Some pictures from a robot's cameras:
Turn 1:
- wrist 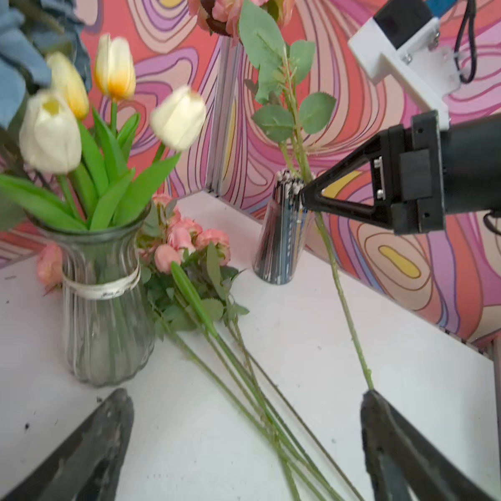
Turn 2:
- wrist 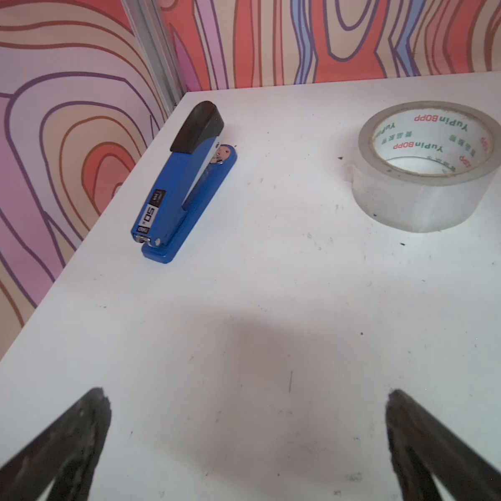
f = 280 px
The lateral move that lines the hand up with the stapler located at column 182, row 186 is 54 mm left.
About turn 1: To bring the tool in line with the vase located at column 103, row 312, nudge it left.
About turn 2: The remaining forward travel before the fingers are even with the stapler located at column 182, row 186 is 187 mm.
